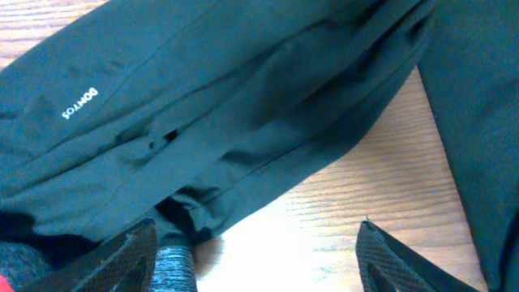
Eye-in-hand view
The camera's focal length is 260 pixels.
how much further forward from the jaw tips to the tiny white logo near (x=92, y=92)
approximately 16.4 centimetres
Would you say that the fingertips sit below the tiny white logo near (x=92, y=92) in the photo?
yes
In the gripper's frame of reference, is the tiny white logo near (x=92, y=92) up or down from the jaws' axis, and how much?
1.5 centimetres up
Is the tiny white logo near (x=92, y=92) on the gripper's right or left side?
left
